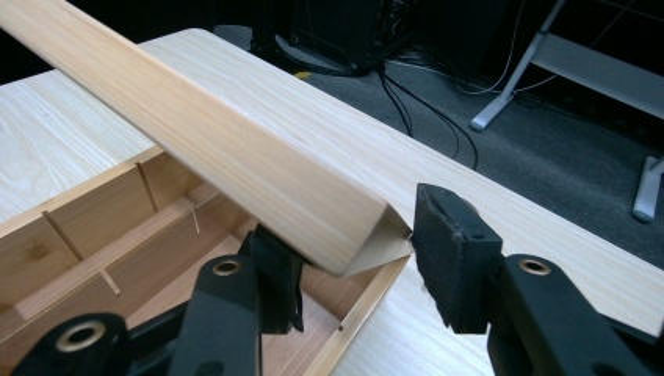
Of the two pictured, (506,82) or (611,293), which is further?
(506,82)

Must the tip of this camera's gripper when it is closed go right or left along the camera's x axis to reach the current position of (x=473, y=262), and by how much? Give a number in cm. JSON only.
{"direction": "right", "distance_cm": 2.1}

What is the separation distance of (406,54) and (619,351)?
2.250 m

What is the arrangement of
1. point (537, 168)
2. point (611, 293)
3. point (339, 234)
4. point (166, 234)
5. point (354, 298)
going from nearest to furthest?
point (339, 234), point (166, 234), point (354, 298), point (611, 293), point (537, 168)

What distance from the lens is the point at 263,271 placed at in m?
0.076

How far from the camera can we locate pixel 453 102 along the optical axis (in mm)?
1873

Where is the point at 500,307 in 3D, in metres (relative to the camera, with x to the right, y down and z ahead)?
(0.035, 0.025, 0.070)

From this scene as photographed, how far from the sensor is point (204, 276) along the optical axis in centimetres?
6.7

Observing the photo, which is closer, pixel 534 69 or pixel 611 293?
pixel 611 293

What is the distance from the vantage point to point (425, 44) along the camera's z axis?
2.080 m

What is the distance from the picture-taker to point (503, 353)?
0.067 metres

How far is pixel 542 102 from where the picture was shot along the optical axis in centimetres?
205.5

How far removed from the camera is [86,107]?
41.8 cm

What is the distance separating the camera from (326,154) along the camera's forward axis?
17.08 inches

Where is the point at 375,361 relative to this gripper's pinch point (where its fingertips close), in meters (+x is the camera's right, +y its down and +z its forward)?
(0.026, 0.134, 0.162)

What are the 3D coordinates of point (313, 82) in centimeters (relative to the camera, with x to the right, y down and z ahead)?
(-9.1, -54.7, 176.8)

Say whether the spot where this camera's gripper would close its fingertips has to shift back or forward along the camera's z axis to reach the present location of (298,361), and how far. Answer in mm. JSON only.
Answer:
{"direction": "forward", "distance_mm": 149}

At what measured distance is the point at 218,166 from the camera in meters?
0.071

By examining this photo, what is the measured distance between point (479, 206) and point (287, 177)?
0.398 metres

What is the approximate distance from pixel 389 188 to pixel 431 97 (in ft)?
5.296

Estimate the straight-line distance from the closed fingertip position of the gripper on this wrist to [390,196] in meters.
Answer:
0.296

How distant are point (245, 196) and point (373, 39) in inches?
71.89

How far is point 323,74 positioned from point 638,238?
159.9 centimetres

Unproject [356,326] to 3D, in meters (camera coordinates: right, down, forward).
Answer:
(0.015, 0.085, 0.208)

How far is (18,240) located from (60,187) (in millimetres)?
129

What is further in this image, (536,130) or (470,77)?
(470,77)

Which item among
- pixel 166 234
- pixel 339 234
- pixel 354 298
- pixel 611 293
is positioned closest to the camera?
pixel 339 234
